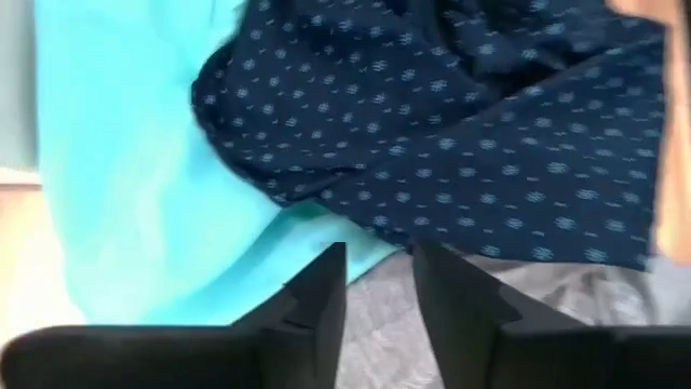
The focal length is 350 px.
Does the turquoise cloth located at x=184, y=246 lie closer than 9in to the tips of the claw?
Yes.
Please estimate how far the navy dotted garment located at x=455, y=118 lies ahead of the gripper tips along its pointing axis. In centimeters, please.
6.2cm.
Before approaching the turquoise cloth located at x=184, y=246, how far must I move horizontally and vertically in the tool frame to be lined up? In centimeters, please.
Left by 9.3cm, down by 2.8cm.
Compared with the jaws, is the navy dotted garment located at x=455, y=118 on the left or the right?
Right.
